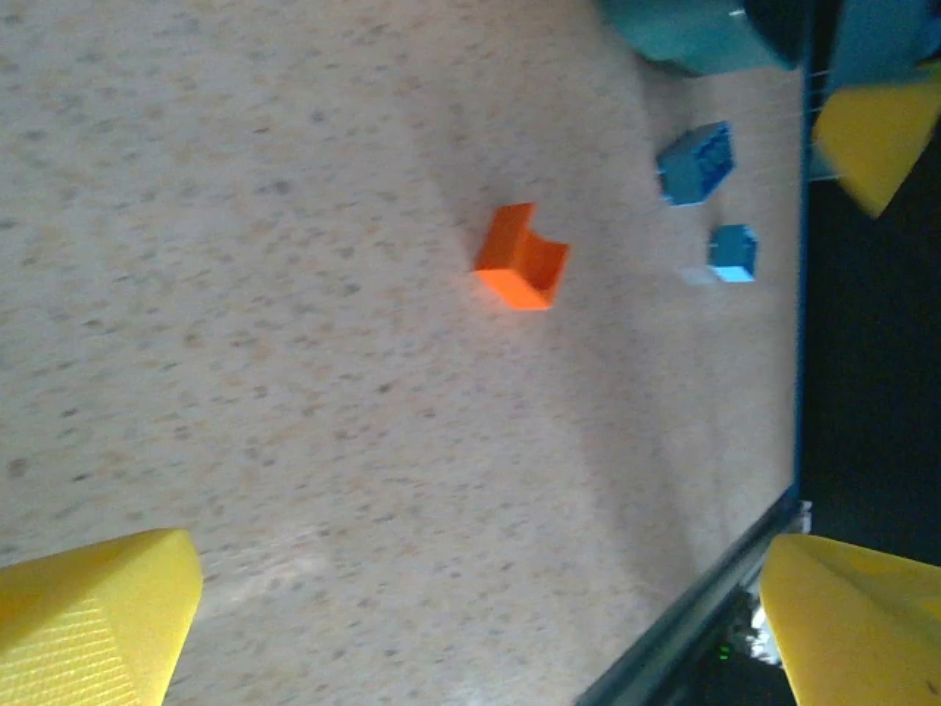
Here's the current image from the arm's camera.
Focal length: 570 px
Question: Robot self-check: advance 24 centimeters in gripper direction; still short of the smaller blue brick at (x=732, y=250)? (yes/no)
Answer: Yes.

Question: In the gripper's frame of reference, is the loose orange brick at (x=522, y=258) up or down from the jaws' axis, and how much? Give it in centimetres. Just the number. Count up as positive.
Answer: +0.1

Question: For alignment with the loose orange brick at (x=522, y=258), what lateral step should the arm take? Give it in centimetres. Just the number. Use signs: + is right.
Answer: +1.7

Question: Please give the horizontal and the vertical move that line up the jaws with the larger blue brick at (x=694, y=162). Give it in centimetres. Just the number. Positive means right and up.
Answer: +12.2, +2.1

Question: The gripper needs to line up with the smaller blue brick at (x=732, y=250); what side-to-side move does that take? Give it in centimetres. Just the number. Positive means right.
Answer: +17.7

Question: How far should I advance the hand so its fingertips are level with the loose orange brick at (x=522, y=258)? Give it in centimetres. Just the number.
Answer: 15.8

